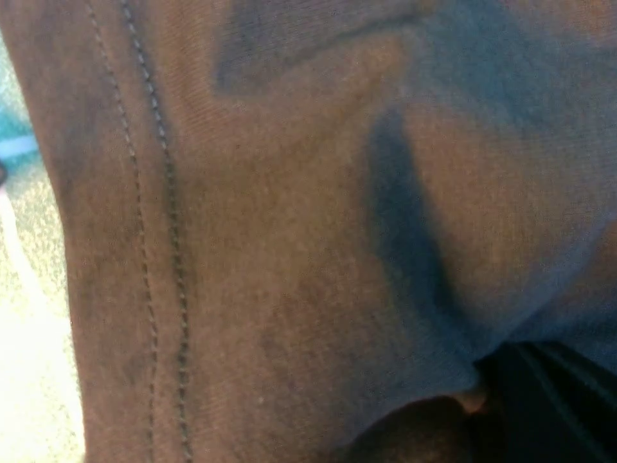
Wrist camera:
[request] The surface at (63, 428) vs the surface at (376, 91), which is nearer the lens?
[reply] The surface at (376, 91)
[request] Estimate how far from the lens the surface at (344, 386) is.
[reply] 3.9 inches
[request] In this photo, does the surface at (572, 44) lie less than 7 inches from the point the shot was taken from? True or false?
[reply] True
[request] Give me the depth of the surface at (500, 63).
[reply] 4.0 inches
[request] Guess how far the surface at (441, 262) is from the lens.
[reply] 4.0 inches
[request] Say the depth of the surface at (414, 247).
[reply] 4.0 inches
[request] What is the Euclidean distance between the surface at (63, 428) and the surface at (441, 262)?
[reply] 3.4 inches
